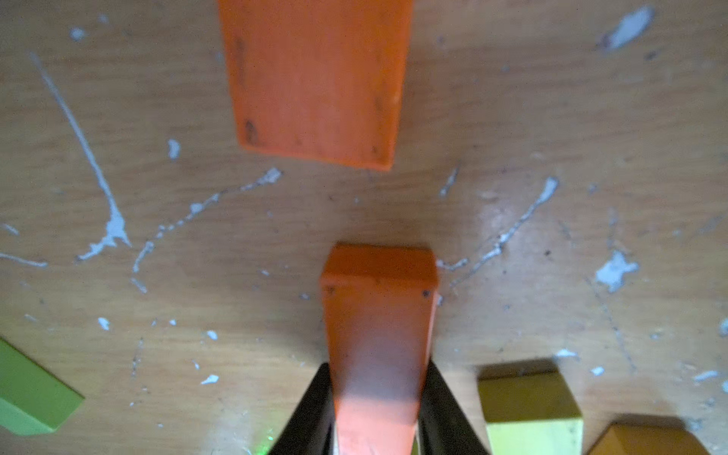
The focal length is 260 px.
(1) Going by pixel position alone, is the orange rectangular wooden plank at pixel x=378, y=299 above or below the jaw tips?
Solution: above
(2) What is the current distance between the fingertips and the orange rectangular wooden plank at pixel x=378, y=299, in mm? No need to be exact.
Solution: 47 millimetres
